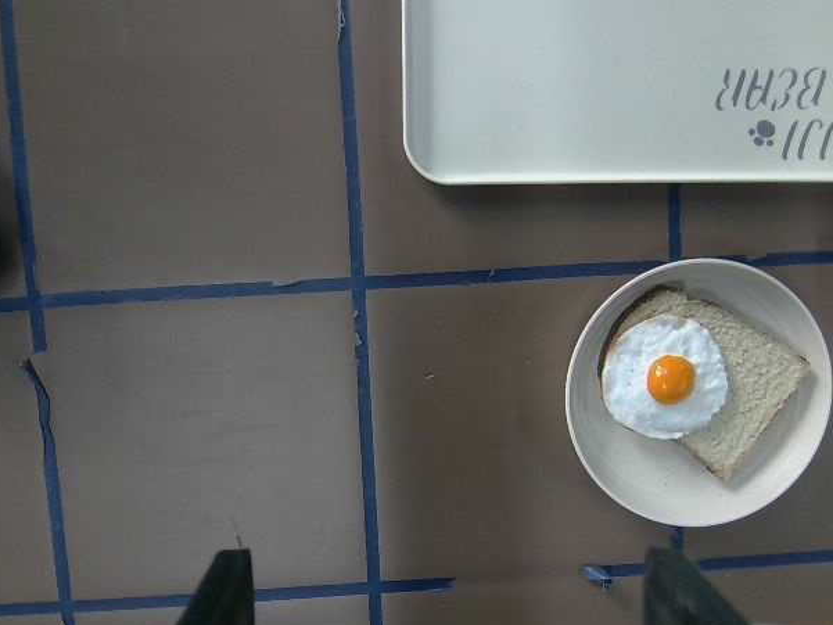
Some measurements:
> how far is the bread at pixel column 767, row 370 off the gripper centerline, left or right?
0.261 meters to the right
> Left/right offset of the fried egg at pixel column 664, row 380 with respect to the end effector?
0.178 meters to the right
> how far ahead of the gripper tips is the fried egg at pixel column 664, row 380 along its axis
0.299 meters
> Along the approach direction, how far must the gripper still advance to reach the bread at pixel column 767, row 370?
0.317 meters
